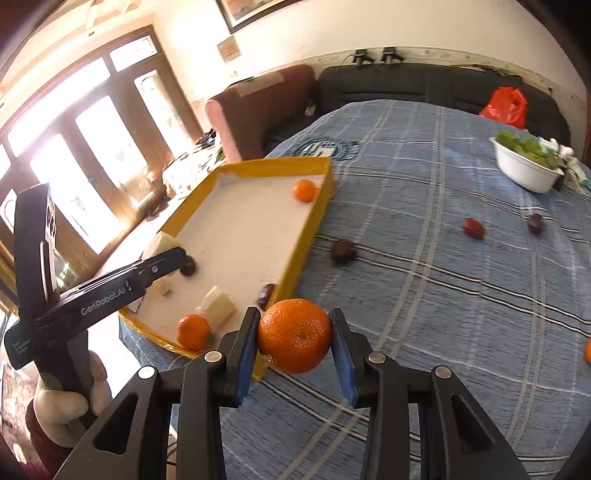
[request] The red date is how far from the camera (metres)? Reply in plain English.
[reply] Around 0.195 metres.
[request] Width of the dark fruit greater than 0.012 metres?
[reply] yep
